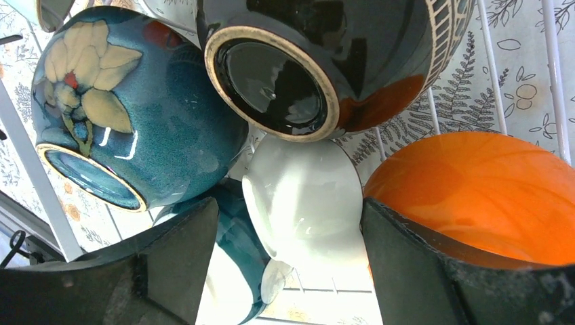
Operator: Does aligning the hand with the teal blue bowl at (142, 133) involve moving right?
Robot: No
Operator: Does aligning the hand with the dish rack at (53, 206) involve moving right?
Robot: No
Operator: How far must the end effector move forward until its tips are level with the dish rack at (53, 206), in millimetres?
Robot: Along the tool axis, the dish rack at (53, 206) sits beyond the tool tip by 24 mm.
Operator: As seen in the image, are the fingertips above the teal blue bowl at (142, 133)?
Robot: No.
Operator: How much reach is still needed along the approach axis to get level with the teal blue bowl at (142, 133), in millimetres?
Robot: The approach-axis offset between the TCP and the teal blue bowl at (142, 133) is 18 mm.
